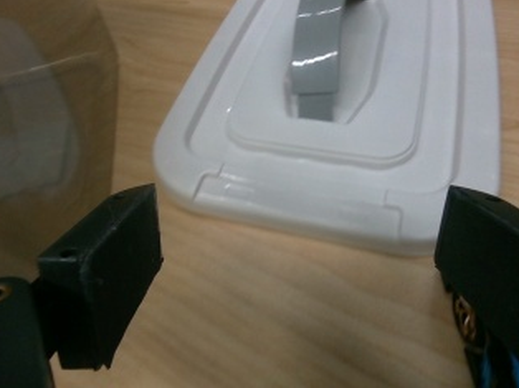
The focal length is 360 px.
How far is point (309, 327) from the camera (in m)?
0.14
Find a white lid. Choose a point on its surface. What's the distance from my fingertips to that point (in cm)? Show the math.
Where the fingertips would meet: pixel (290, 210), depth ≈ 11.2 cm
White lid: pixel (342, 132), depth ≈ 18.0 cm
Ahead = object depth - fingertip depth = 18.0 - 11.2 = 6.8 cm
Right of the fingertips ≈ 3.2 cm
Down from the fingertips ≈ -3.5 cm
Distance = sqrt(ahead^2 + right^2 + down^2) = sqrt(6.8^2 + 3.2^2 + (-3.5)^2) = 8.3 cm
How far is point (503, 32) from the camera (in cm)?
22.3
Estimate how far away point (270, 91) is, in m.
0.21
